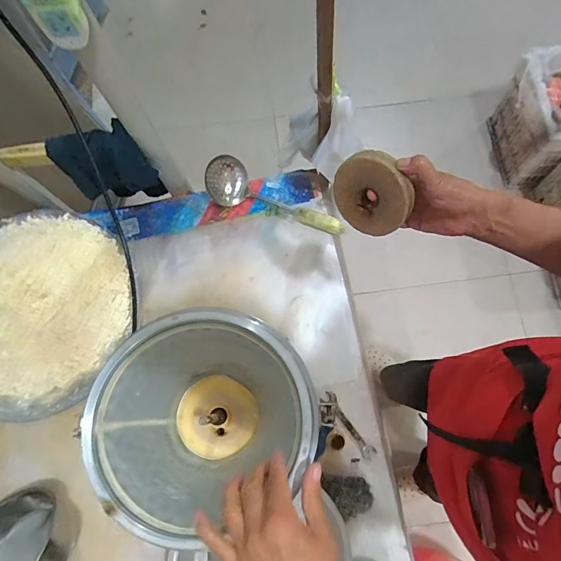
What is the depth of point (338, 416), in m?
0.790
